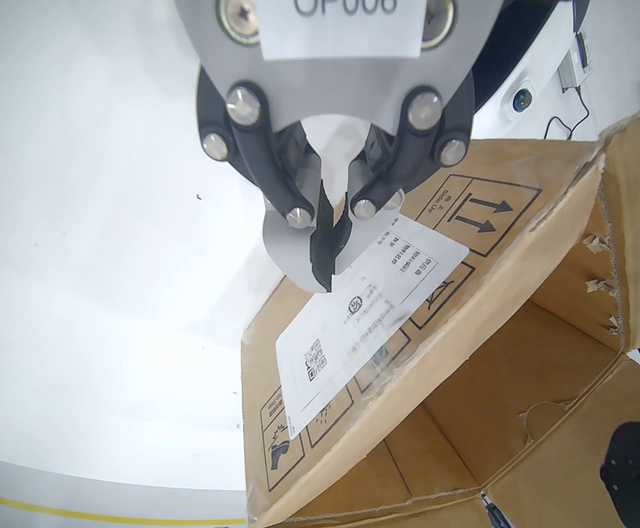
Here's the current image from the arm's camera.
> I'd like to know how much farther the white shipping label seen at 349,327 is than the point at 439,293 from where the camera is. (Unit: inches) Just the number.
1.2
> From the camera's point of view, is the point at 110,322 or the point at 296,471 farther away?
point at 110,322
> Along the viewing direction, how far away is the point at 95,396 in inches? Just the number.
8.8
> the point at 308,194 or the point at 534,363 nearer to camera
point at 308,194
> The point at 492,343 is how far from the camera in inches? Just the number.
11.4
